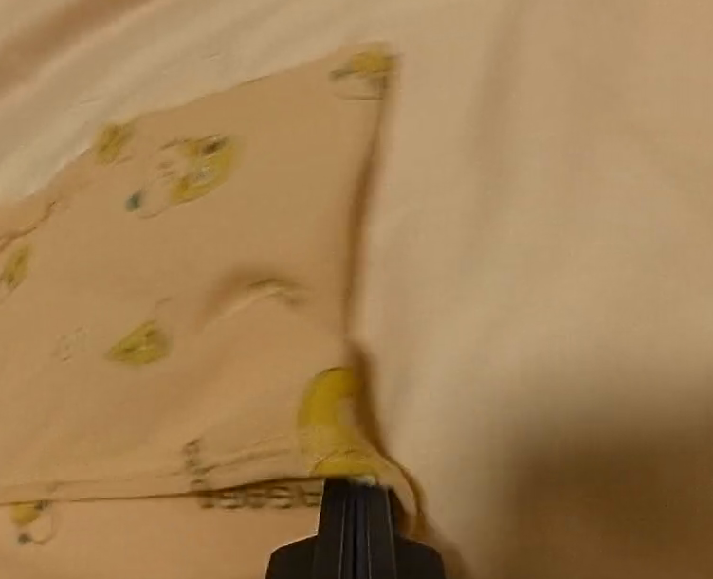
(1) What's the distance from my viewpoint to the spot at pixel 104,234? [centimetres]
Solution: about 19.9 cm
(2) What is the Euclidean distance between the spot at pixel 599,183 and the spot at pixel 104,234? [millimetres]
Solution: about 165 mm
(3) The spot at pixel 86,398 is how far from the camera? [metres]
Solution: about 0.157 m
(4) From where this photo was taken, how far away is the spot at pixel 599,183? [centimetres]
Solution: about 12.5 cm
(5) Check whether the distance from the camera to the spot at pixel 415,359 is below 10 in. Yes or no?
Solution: yes
